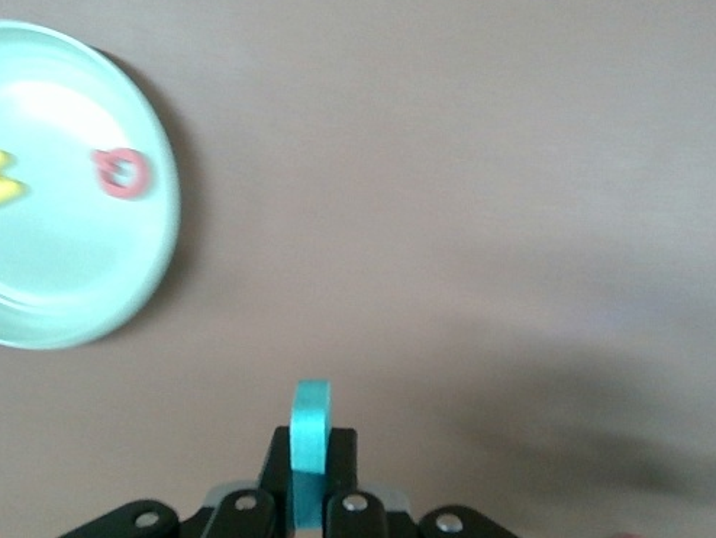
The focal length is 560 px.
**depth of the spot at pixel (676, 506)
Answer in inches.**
15.3

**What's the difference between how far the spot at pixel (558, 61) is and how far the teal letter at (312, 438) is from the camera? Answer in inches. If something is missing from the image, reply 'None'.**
7.8

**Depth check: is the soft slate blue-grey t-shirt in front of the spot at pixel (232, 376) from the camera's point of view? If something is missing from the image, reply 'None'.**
None

